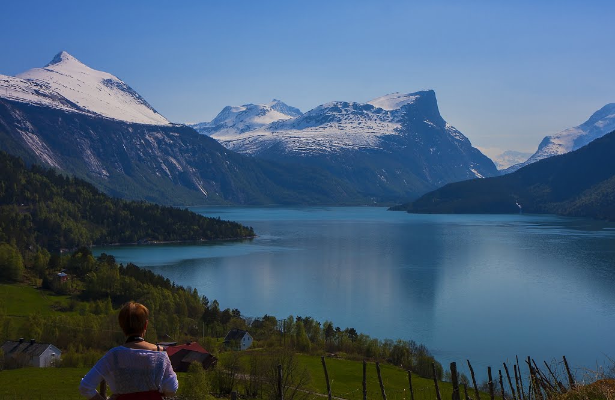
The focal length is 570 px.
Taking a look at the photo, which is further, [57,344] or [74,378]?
[57,344]

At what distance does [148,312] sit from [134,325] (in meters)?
0.16

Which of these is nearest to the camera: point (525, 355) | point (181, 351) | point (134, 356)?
point (134, 356)

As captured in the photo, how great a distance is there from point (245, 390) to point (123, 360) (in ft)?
78.7

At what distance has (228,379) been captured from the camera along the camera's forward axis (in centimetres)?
2758

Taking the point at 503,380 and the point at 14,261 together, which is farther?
the point at 14,261

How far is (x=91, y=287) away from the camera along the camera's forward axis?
53.9 metres

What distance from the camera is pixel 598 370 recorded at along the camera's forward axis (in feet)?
33.3

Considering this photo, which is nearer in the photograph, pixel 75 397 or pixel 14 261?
pixel 75 397

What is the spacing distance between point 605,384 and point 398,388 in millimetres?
22525

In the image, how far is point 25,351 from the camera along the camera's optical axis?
108 feet

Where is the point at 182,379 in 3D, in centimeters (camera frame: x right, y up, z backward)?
(-579, -829, -2652)

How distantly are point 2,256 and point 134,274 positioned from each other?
13.6m

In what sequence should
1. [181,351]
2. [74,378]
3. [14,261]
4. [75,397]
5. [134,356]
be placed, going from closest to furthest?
[134,356] < [75,397] < [74,378] < [181,351] < [14,261]

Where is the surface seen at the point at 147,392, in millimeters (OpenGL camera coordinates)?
(-1440, -1731, -5160)

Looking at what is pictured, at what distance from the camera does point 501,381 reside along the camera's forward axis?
491 inches

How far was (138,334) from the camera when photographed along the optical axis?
203 inches

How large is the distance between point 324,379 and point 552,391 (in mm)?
22789

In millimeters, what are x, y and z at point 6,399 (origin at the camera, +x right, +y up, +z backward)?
(-11666, -7727, -22266)

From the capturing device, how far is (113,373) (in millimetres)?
5035

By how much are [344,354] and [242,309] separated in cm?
1872

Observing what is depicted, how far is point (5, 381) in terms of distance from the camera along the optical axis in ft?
88.4

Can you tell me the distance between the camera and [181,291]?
53.7 meters
